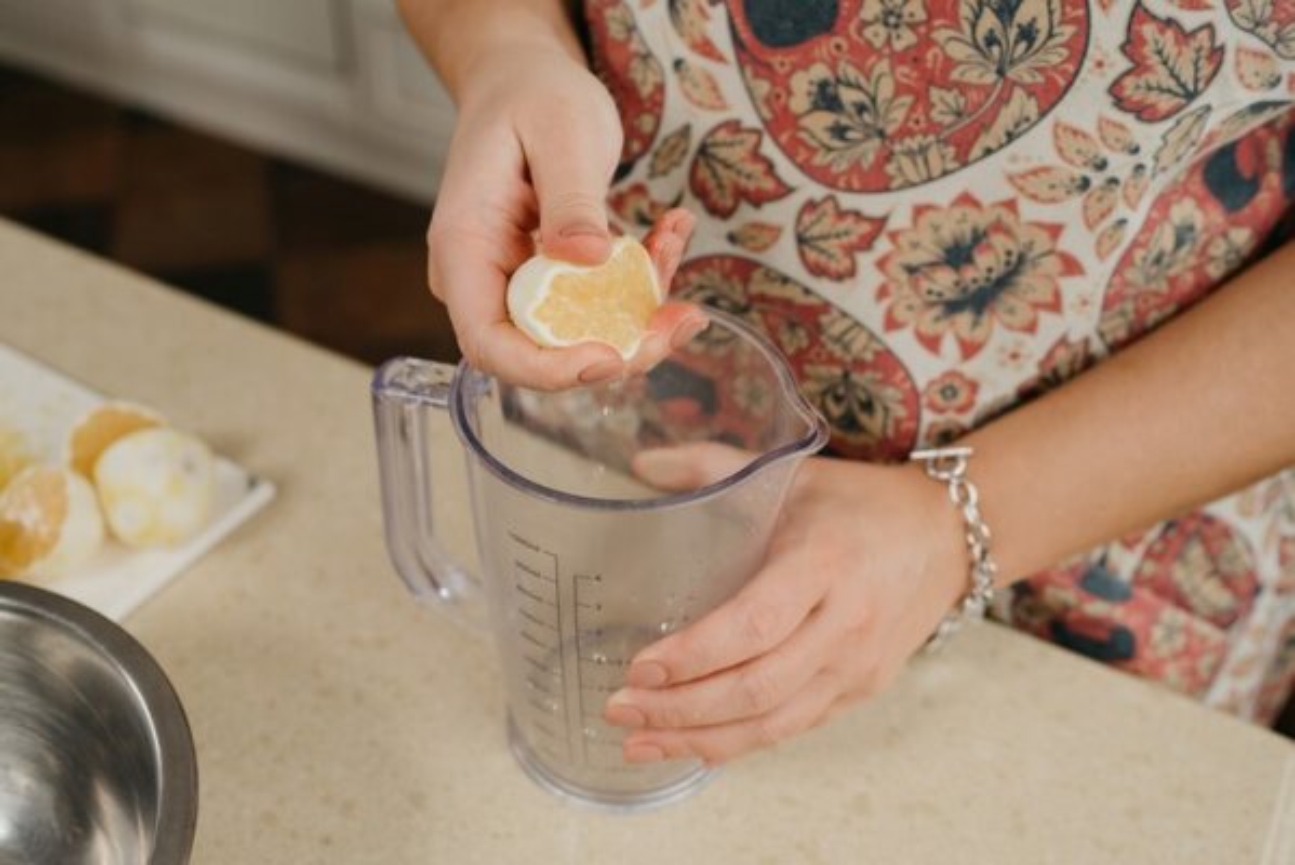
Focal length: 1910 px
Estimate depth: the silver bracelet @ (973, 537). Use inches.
29.7 in.
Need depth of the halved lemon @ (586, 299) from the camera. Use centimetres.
65.3 cm.
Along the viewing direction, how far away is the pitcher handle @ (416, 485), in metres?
0.704 m.
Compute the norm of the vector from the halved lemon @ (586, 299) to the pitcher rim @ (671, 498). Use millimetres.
79 mm.
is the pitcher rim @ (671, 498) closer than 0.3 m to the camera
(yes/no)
No.
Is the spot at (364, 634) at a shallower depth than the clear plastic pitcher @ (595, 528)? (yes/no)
No.
